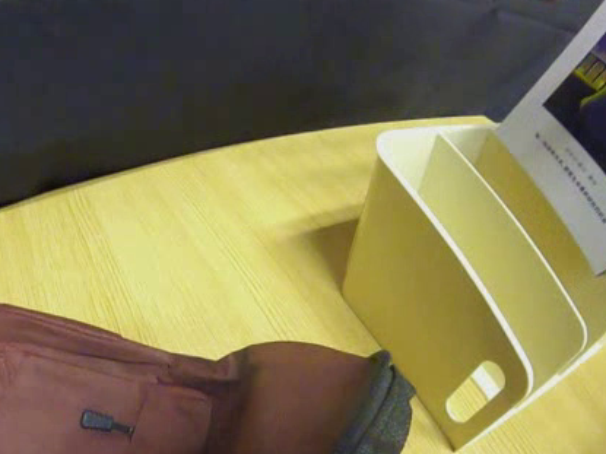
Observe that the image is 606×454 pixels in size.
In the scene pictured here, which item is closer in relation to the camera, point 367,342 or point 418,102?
point 367,342

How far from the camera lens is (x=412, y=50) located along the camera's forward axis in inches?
26.47

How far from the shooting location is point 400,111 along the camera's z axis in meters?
0.81

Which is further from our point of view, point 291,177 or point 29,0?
point 291,177

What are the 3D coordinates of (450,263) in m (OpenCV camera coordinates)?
(0.113, 0.026, 0.347)

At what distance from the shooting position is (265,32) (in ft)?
1.72

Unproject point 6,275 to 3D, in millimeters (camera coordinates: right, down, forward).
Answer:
(-329, 47, 447)

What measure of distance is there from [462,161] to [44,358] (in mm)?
407

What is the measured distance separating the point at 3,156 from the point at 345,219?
425 mm

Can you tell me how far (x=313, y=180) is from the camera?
66.3cm

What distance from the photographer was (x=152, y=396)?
297mm

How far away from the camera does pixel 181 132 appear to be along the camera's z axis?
0.59 meters

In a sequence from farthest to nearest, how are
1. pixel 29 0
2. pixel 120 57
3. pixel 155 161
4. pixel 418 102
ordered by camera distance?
pixel 418 102
pixel 155 161
pixel 120 57
pixel 29 0

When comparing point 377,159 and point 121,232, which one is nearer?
point 377,159

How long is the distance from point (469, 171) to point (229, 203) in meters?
0.30

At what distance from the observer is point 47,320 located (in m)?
0.30

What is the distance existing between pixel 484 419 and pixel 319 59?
52.1 centimetres

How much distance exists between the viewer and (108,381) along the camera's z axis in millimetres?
294

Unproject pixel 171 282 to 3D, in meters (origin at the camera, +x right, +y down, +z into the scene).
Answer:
(-0.138, 0.065, 0.477)

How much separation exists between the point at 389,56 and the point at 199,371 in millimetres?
585

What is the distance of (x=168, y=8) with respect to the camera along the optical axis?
43.0 centimetres

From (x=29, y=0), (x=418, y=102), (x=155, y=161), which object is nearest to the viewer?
(x=29, y=0)

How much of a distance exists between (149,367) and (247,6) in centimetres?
44.2
